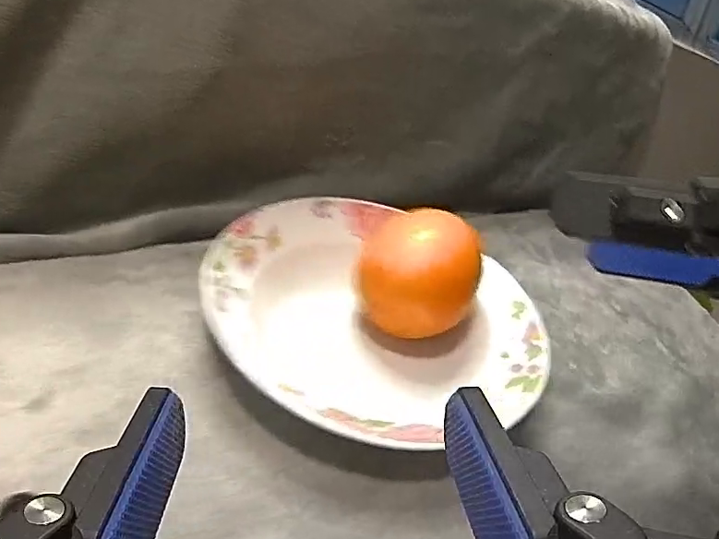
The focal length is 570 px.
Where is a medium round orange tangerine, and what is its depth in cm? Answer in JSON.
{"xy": [420, 261], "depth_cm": 26.6}
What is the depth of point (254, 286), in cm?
28.5
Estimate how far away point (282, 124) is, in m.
0.32
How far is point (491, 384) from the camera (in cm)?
26.5
